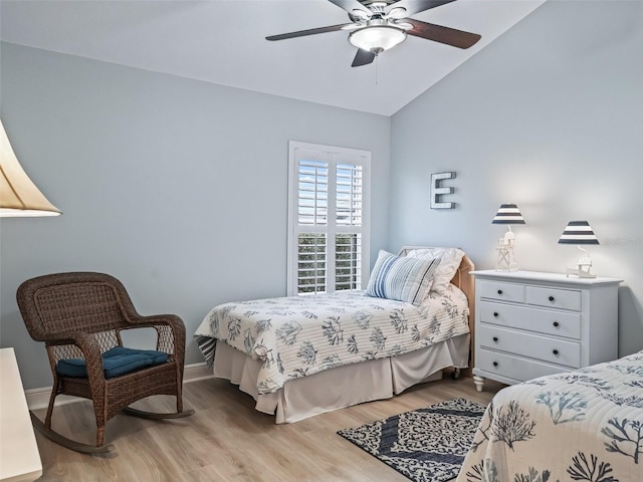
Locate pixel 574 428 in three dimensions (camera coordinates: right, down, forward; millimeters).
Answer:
(803, 595, 1547)

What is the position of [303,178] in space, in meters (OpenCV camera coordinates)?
(-0.16, -0.58, 4.52)

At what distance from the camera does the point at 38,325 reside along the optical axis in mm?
2877

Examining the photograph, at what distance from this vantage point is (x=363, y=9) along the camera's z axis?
2453 mm

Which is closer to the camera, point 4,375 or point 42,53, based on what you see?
point 4,375

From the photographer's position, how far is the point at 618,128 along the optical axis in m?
3.34

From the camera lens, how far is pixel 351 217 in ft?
16.0

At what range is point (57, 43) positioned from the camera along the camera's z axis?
3336 millimetres

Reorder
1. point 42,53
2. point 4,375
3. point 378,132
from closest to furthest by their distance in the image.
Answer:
point 4,375, point 42,53, point 378,132

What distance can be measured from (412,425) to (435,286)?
1.32m

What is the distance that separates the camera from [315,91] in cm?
446

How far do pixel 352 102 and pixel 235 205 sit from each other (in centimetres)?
158

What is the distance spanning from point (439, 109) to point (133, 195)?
288 cm

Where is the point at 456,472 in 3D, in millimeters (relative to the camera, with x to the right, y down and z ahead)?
(695, 1191, 2504)

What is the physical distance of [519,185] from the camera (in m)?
3.98

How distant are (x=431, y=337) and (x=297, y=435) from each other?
1398mm

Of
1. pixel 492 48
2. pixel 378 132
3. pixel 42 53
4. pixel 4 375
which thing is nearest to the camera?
pixel 4 375

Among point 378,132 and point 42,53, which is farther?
point 378,132

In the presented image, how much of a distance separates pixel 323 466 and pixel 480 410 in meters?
1.35

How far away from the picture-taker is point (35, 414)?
128 inches

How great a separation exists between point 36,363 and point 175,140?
1914 mm

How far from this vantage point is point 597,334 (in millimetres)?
3145
